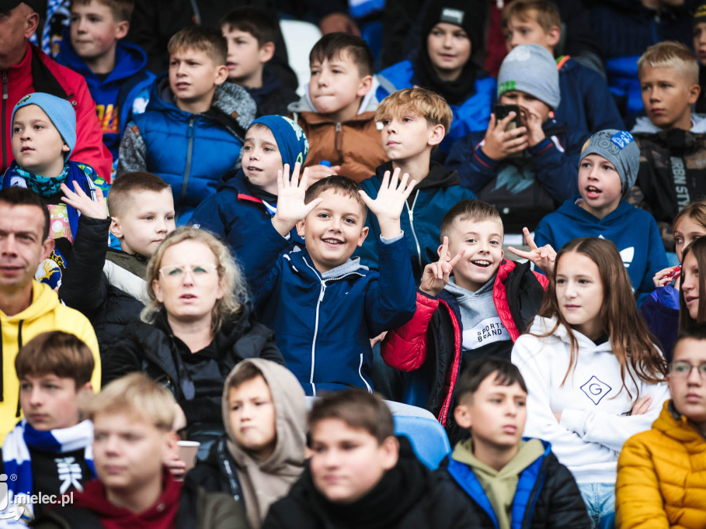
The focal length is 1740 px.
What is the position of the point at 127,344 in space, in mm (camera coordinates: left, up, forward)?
(899, -318, 6930)

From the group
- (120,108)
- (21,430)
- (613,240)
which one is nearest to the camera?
(21,430)

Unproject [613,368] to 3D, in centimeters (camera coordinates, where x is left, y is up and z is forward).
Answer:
(-111, -44, 742)

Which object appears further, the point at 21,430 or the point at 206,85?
the point at 206,85

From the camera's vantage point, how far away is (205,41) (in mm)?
11125

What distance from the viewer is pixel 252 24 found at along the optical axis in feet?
41.9

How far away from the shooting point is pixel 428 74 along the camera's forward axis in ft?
41.7

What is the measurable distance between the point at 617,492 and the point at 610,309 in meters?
1.36

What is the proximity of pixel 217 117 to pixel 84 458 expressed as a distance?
5146mm

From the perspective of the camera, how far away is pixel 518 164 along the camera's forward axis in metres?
11.1

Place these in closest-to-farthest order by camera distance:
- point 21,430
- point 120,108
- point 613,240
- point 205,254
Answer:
point 21,430 → point 205,254 → point 613,240 → point 120,108

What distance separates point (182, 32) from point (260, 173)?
2.00m

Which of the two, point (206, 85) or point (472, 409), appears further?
point (206, 85)

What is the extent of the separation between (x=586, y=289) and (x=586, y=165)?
102 inches

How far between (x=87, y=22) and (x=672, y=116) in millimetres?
4037

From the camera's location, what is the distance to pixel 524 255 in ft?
27.5

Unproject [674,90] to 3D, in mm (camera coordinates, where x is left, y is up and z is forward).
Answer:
(-2155, 1169, 11674)

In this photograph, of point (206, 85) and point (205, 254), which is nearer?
point (205, 254)

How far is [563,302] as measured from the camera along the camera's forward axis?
7531 millimetres

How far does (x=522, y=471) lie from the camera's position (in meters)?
6.10

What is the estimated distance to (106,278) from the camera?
8.12 meters

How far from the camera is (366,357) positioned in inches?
324

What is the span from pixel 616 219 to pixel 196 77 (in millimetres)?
2810
